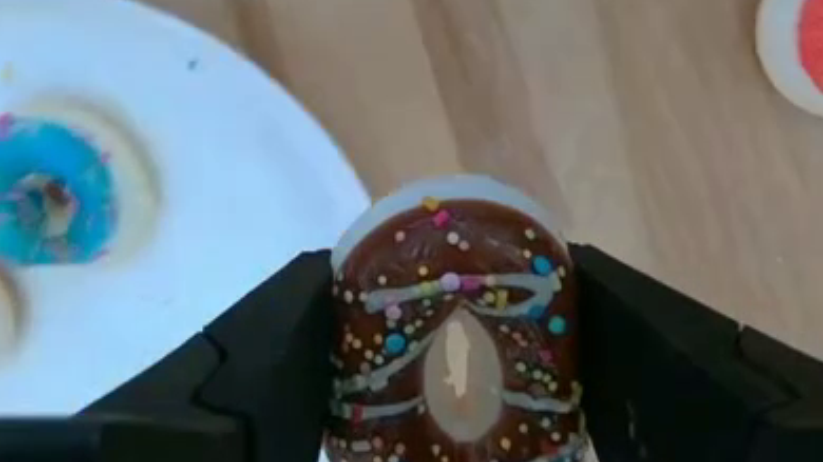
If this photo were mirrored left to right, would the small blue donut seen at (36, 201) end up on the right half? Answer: Yes.
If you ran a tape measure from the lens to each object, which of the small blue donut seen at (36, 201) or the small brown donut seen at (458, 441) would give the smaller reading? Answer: The small brown donut.
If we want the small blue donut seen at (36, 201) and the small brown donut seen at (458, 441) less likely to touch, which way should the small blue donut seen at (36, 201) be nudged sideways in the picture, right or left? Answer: Left.
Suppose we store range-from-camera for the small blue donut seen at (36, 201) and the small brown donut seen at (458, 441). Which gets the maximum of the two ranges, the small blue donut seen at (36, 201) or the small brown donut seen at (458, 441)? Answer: The small blue donut.
